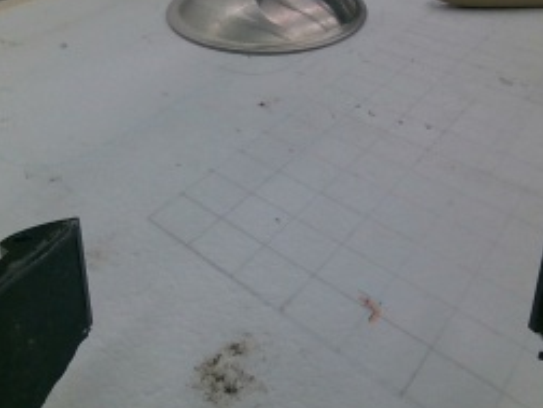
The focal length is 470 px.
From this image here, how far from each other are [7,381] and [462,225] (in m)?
0.178

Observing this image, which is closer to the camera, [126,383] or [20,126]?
[126,383]

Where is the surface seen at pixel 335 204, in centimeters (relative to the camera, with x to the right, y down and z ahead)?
(2.8, 0.0, 20.6)

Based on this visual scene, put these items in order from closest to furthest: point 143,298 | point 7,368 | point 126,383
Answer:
point 7,368, point 126,383, point 143,298

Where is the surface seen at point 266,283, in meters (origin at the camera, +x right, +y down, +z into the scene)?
(-0.002, 0.030, 0.175)

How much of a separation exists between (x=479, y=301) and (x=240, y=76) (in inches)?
7.40

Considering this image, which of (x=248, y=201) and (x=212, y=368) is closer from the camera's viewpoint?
(x=212, y=368)

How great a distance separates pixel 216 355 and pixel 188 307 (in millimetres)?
22

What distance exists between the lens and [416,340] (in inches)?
6.23

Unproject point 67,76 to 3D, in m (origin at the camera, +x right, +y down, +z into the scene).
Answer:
(-0.125, -0.078, 0.286)

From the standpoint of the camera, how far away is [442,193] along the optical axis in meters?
0.212

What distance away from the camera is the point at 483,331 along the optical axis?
16.1 cm

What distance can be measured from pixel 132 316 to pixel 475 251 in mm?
134

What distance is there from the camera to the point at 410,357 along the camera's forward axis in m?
0.154

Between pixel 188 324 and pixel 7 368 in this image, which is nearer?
pixel 7 368

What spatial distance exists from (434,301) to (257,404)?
0.243 feet

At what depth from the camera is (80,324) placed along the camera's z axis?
89 mm

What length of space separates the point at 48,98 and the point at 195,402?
0.672 feet

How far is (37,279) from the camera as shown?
0.073 m

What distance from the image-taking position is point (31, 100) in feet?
0.875

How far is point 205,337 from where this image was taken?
0.158 m

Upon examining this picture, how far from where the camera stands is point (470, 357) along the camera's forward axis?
154mm

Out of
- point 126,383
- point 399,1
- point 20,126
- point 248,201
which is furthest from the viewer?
point 399,1
